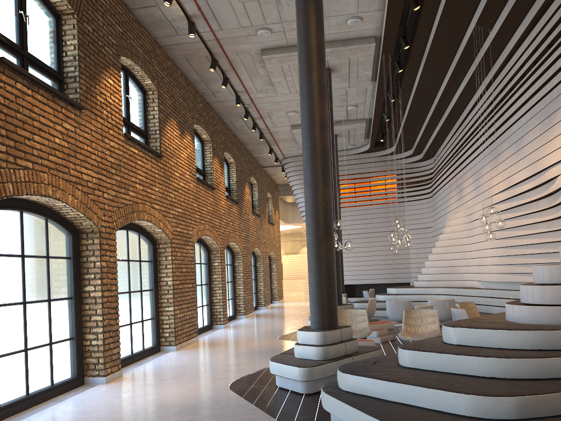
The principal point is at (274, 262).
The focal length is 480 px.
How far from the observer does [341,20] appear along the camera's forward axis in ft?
29.6

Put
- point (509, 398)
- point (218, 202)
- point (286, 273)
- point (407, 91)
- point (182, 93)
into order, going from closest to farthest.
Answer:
point (509, 398)
point (182, 93)
point (407, 91)
point (218, 202)
point (286, 273)

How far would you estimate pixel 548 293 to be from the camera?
4.36 metres

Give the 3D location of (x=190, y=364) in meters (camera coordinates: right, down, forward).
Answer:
(-1.42, 1.72, 8.19)

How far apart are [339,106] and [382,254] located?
671 cm

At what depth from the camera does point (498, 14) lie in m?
8.00

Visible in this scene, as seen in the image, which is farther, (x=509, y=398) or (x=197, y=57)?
(x=197, y=57)

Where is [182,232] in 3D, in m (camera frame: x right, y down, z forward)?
(-2.02, -0.65, 10.51)

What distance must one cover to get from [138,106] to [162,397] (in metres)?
5.81

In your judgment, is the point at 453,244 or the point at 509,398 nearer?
the point at 509,398

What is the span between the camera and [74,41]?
6.65m

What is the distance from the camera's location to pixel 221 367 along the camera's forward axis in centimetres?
777

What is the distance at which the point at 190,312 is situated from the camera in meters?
10.7

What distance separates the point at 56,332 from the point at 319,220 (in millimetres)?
3812

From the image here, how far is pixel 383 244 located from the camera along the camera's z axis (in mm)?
18522

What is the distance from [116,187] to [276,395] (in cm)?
411

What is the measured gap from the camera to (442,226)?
1540 centimetres

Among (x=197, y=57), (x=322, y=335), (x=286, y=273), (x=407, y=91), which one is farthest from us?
(x=286, y=273)

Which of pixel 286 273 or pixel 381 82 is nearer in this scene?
pixel 381 82

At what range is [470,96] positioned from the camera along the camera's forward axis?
11348 millimetres

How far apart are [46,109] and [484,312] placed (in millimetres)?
9428

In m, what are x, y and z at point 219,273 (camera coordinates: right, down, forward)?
(-1.54, 0.31, 13.53)

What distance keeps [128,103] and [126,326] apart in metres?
3.99
